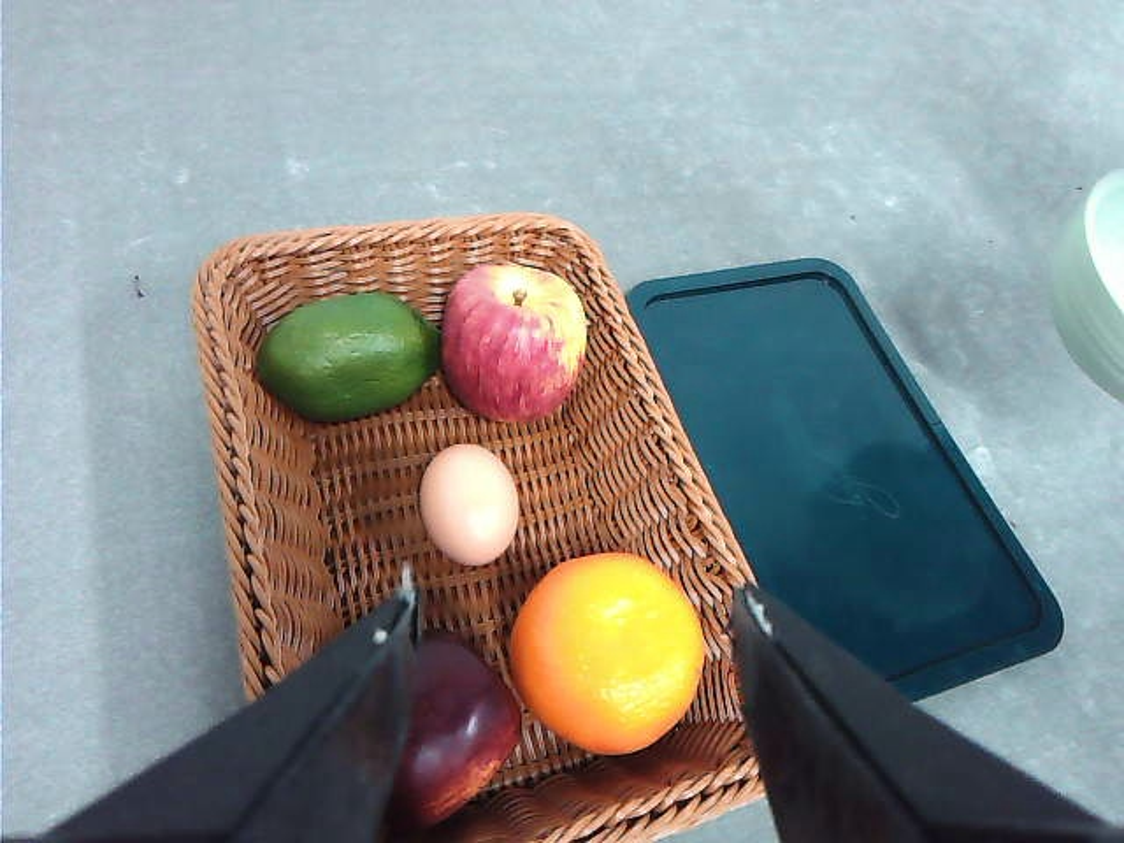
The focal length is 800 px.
How wide must the gripper open to fit around the round orange fruit seen at (606, 636)? A rough figure will do. Spell it out.
seven centimetres
Quick one: depth of the round orange fruit seen at (606, 636)? A rough figure will do. Spell it out.
thirty centimetres
the round red-yellow apple seen at (513, 332) how wide
A rough figure will do. Spell it out.
seven centimetres
Depth reading at the round red-yellow apple seen at (513, 332)? A rough figure will do. Spell it out.
thirty-six centimetres
How wide does the egg seen at (469, 499) measure? A rough figure will do. Spell it out.
four centimetres
